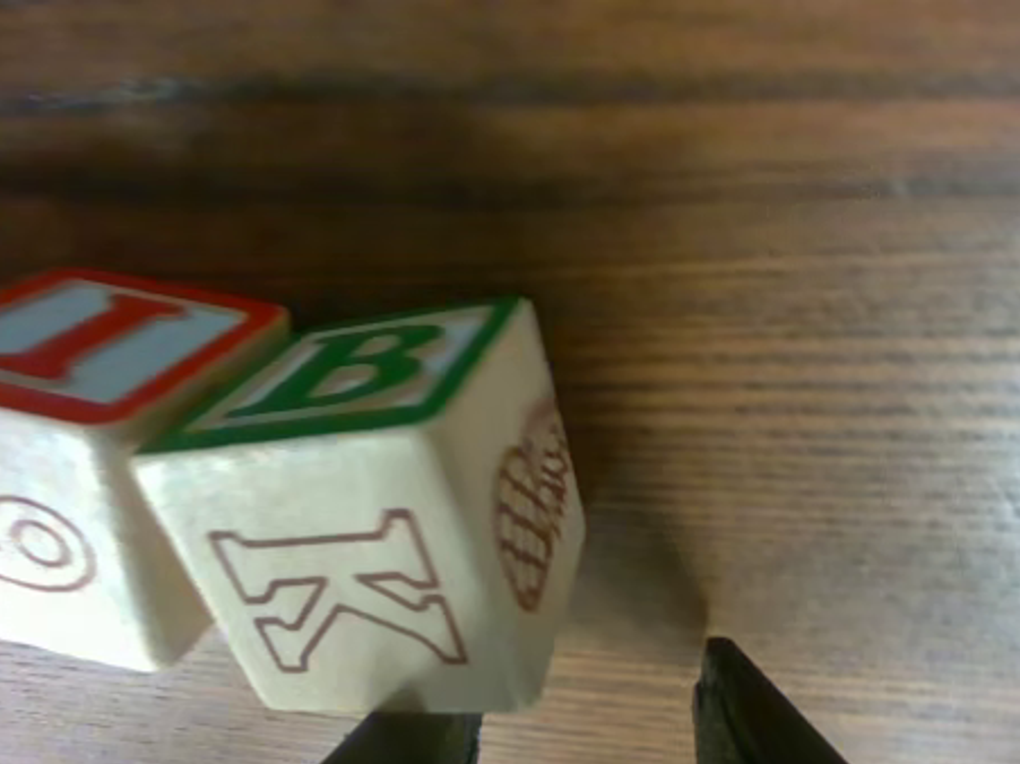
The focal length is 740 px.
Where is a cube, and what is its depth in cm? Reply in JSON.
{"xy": [360, 487], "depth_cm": 5.7}
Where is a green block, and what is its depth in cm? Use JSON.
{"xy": [367, 374], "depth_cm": 6.7}
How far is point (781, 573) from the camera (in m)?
0.09
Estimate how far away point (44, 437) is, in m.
0.06
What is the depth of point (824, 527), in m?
0.09
